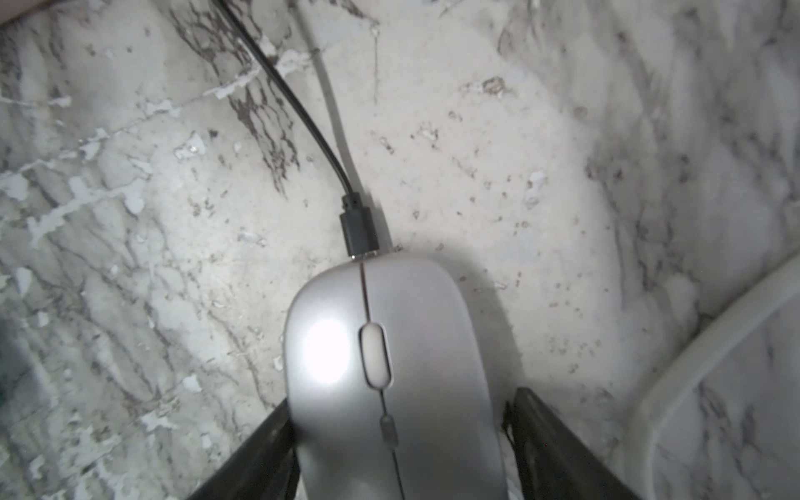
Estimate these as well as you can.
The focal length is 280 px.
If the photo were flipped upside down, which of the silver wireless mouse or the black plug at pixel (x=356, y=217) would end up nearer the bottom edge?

the black plug

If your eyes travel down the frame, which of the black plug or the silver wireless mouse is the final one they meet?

the silver wireless mouse

